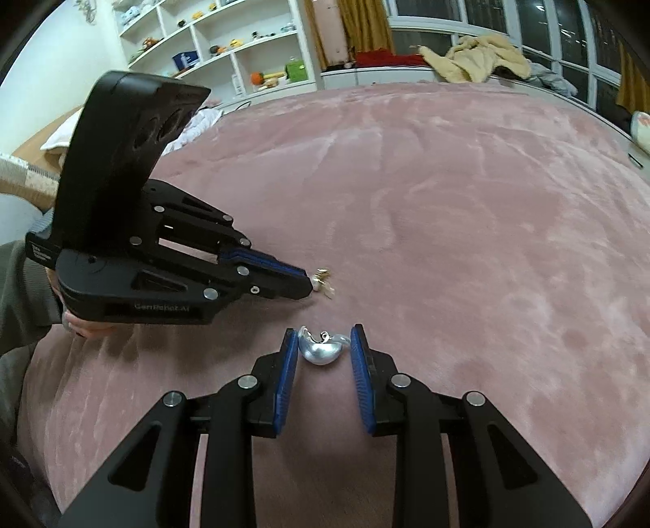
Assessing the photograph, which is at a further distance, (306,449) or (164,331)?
(164,331)

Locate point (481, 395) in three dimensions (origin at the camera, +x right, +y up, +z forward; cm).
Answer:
(4.9, -4.0, 6.0)

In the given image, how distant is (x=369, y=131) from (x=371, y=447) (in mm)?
354

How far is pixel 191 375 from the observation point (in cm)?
14.7

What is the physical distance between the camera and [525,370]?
9.7 cm

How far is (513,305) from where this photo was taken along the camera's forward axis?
0.405 feet

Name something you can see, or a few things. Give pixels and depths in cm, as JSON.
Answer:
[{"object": "silver earring", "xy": [322, 350], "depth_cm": 12.2}, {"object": "pink blanket", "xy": [467, 228], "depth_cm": 17.2}]

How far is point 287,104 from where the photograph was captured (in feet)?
2.562

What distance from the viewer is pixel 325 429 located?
0.359ft

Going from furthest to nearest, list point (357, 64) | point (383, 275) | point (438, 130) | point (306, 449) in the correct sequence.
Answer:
point (357, 64) → point (438, 130) → point (383, 275) → point (306, 449)

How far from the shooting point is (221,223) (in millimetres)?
159

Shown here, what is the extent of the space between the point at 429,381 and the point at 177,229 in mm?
171

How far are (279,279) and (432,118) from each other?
0.329 m

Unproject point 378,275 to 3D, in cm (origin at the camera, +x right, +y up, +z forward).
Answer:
(3.6, -0.4, 16.6)

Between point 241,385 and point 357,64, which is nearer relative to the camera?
point 241,385

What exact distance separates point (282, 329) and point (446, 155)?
24.7cm

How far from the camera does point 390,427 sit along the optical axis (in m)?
0.059

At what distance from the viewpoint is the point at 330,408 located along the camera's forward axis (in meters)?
0.117
